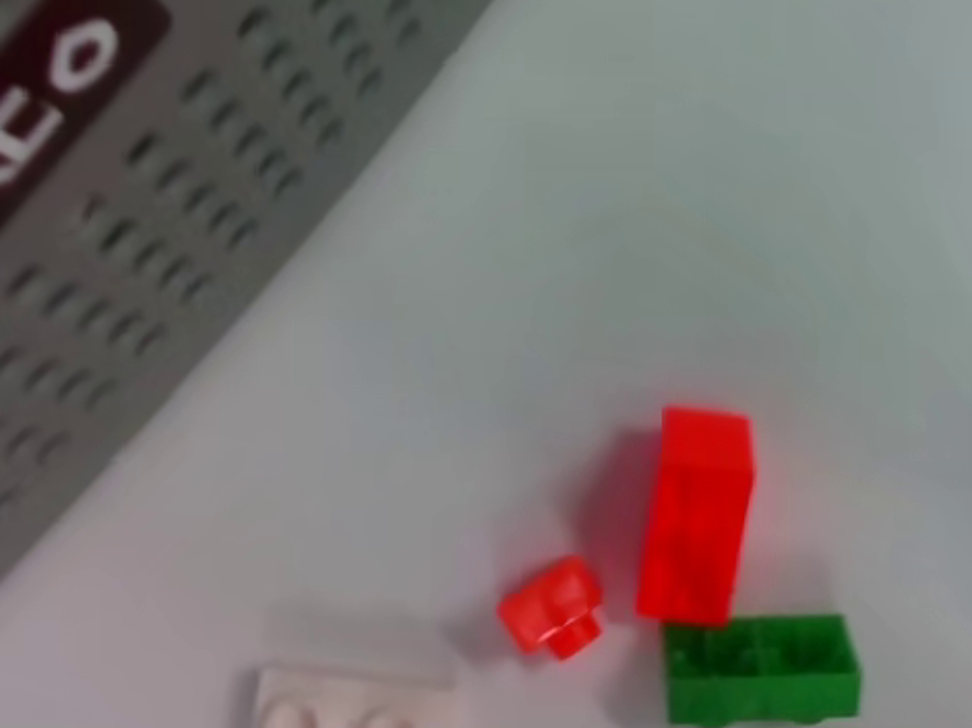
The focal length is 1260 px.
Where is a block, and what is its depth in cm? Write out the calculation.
Position in the image: (706, 466)
Edge pixels: (682, 622), (714, 413)
Size in the image = sqrt((714 - 682)^2 + (622 - 413)^2) = 211 px
True size: about 3.5 cm
Depth = focal length * true size / size in the image = 1260 * 3.5 / 211 = 20.9 cm
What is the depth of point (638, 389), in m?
0.225
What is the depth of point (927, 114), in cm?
23.7
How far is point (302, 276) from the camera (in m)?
0.227
